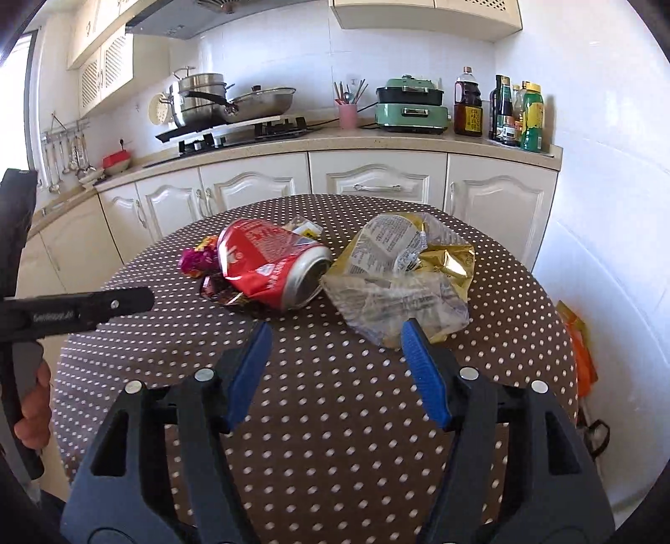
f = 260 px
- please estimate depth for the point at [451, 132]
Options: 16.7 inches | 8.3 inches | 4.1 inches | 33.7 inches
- 33.7 inches
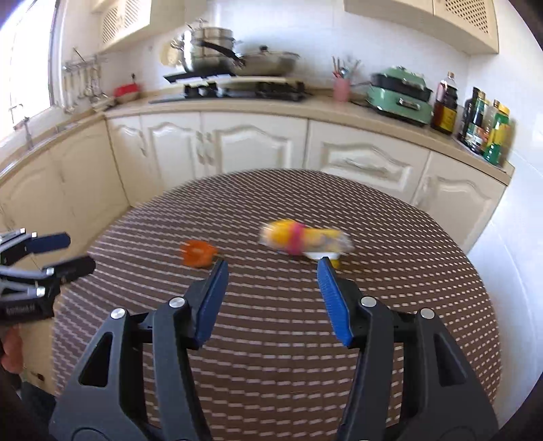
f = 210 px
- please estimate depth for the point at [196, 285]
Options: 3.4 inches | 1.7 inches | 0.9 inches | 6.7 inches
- 3.4 inches
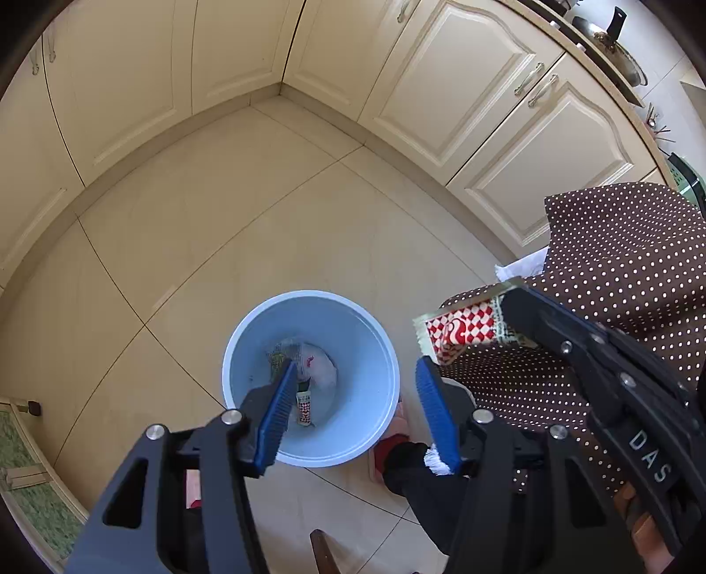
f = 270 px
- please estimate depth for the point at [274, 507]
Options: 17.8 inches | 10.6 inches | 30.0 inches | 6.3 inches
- 17.8 inches
